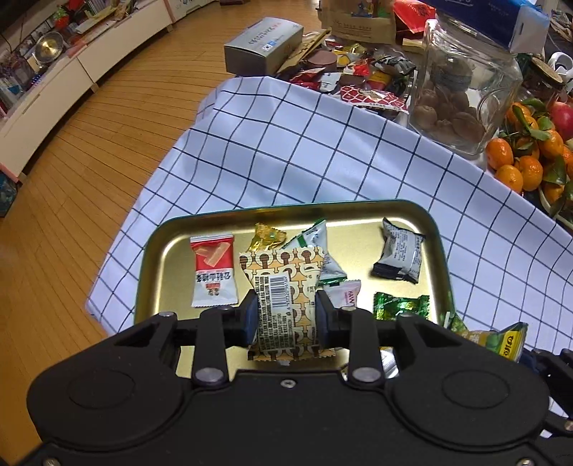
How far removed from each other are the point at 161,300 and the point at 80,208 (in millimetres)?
813

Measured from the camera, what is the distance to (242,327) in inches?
3.86

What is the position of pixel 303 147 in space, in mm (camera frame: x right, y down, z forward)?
(15, -96, 289)

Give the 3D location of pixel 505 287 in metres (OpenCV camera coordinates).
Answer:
(0.254, 0.064, 0.234)

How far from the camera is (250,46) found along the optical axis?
1.064 feet

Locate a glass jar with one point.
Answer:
(462, 93)

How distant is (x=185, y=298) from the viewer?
0.269 metres

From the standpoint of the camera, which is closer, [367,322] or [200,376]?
[200,376]

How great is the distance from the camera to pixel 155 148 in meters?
0.821

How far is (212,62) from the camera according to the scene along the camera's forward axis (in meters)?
1.040

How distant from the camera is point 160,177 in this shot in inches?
13.69

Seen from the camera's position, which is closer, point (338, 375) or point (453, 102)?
point (338, 375)

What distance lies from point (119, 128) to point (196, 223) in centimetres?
98.9

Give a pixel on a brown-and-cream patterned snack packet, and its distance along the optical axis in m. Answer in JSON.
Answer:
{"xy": [283, 283], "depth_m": 0.150}

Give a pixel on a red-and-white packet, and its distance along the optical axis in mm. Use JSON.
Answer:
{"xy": [213, 272], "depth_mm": 269}

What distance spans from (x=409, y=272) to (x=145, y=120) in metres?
1.088

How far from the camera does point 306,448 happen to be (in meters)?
0.039

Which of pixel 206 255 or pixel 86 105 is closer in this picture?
pixel 206 255

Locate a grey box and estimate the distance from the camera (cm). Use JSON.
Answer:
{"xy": [263, 45], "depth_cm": 32.7}

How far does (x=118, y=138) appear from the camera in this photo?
89.0 centimetres

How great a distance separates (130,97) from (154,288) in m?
1.217

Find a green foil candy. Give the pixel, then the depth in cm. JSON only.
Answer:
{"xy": [401, 305], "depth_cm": 23.3}

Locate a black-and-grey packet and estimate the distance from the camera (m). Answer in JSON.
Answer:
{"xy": [399, 256], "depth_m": 0.239}
